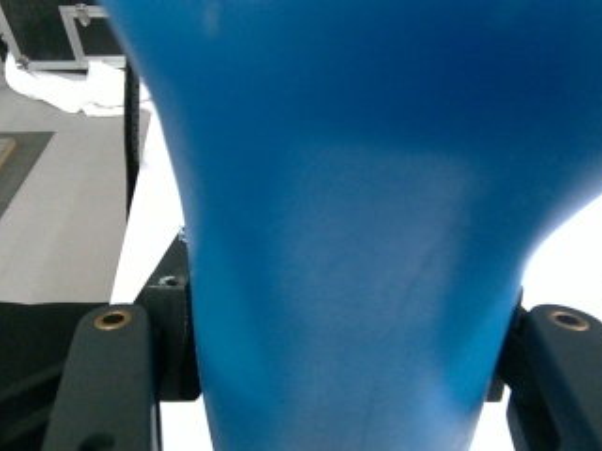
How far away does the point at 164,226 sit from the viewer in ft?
0.87

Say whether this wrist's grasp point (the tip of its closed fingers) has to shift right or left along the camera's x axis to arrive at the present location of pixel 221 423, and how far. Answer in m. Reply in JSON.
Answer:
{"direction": "left", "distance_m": 0.018}

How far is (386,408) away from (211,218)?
4.6 cm

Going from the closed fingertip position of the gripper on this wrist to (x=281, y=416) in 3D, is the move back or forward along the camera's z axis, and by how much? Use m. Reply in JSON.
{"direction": "back", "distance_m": 0.040}

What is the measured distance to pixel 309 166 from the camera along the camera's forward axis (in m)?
0.05

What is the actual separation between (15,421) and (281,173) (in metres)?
0.06

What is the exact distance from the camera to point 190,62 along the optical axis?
0.141ft

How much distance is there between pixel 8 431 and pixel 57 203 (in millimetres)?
1362

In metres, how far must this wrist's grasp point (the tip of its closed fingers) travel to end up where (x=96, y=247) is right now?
1.14

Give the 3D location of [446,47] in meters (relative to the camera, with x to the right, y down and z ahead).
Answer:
(0.014, -0.017, 0.040)

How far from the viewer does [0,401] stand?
59 mm

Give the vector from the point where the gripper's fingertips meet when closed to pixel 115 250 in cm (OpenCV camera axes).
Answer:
(-51.1, 6.2, 97.7)

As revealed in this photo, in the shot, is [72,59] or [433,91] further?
[72,59]

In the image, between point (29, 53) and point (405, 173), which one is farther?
point (29, 53)

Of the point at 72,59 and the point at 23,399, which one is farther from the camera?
the point at 72,59

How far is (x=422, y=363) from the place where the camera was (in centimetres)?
6.7

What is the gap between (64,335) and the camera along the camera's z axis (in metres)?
0.34

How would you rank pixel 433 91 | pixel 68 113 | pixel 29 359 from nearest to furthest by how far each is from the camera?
pixel 433 91
pixel 29 359
pixel 68 113

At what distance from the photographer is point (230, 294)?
0.204ft

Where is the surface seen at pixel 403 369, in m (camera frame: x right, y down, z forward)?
(0.017, 0.023, 0.067)

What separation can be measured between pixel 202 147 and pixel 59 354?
34.4cm

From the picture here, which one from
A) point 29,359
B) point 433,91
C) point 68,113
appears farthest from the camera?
point 68,113

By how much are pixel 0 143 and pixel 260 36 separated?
1.75 metres

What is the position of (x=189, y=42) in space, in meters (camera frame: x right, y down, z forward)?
(-0.012, -0.019, 0.042)

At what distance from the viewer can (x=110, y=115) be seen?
1.59 metres

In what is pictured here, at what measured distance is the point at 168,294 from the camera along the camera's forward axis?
8.1 cm

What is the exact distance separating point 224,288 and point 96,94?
1799 mm
